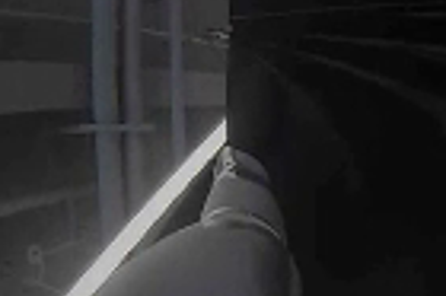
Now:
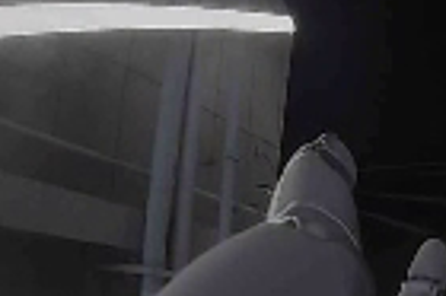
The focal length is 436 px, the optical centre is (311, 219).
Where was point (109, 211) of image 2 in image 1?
[53, 73]
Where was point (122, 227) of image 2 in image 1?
[69, 86]
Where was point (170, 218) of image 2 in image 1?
[117, 65]
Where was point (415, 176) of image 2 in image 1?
[382, 15]
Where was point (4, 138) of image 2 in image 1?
out of view
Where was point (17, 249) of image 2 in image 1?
out of view
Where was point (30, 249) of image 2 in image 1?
out of view
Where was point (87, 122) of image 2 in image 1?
out of view
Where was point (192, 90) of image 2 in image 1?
out of view
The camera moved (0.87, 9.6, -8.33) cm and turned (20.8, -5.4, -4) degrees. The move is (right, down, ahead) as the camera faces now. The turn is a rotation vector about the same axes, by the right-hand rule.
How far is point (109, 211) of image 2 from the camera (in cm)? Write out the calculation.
In image 1: (53, 73)
Lens distortion: too large to triangulate
Estimated depth ≈ 216.6 cm
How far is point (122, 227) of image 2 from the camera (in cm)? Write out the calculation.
In image 1: (69, 86)
Lens distortion: too large to triangulate
Estimated depth ≈ 221.7 cm
